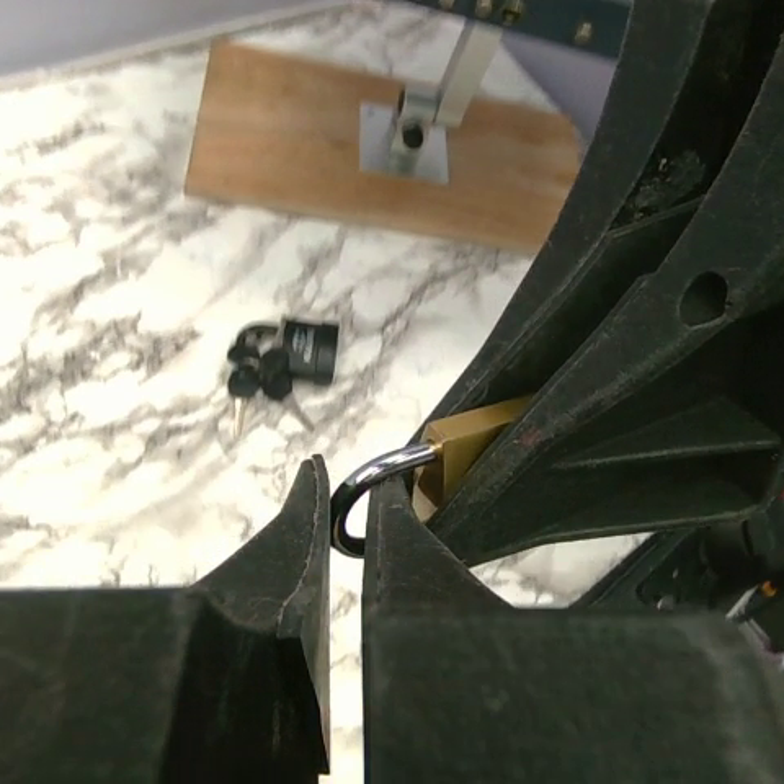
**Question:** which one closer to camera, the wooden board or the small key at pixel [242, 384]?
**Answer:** The nearer one is the small key.

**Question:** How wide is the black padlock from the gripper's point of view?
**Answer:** I'd estimate 4 cm.

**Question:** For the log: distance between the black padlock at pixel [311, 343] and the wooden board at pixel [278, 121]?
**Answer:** That's roughly 28 cm.

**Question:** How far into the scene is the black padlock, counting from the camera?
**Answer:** That's 56 cm.

